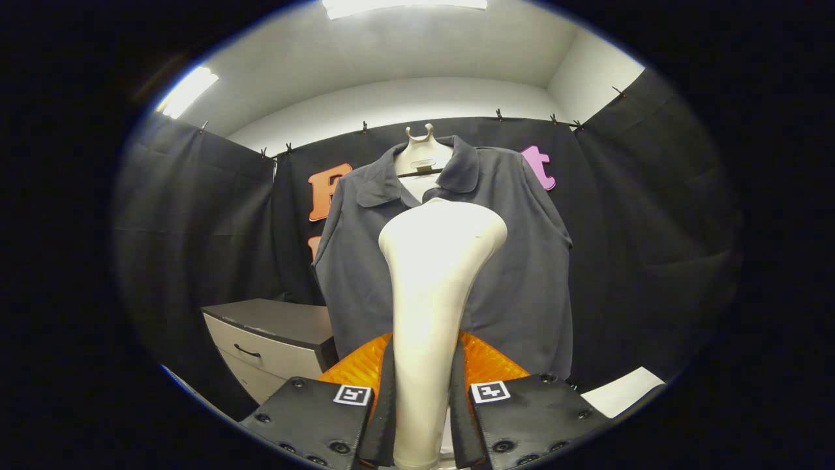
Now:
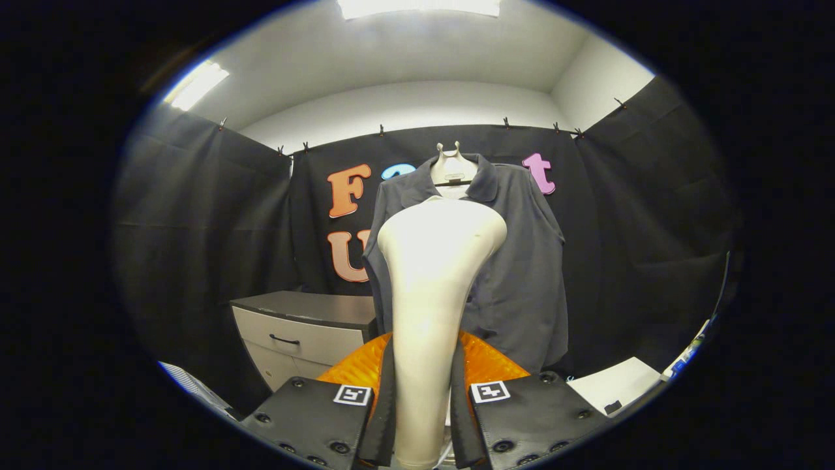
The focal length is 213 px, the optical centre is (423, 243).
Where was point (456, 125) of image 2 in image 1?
[444, 118]
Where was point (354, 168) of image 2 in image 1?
[335, 168]
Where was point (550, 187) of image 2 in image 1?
[550, 183]
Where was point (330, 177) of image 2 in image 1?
[311, 179]
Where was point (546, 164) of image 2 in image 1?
[545, 158]
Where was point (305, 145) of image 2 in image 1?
[288, 146]
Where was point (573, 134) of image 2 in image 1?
[572, 126]
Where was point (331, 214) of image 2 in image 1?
[311, 217]
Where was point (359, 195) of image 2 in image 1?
hidden
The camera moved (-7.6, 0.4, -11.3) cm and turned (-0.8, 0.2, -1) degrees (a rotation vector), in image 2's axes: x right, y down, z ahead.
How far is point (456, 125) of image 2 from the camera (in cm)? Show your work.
Match in image 1: (444, 118)
Lens distortion: too large to triangulate
Estimated depth ~ 117.7 cm
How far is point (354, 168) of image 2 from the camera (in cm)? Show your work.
Match in image 1: (335, 168)
Lens distortion: too large to triangulate
Estimated depth ~ 118.5 cm
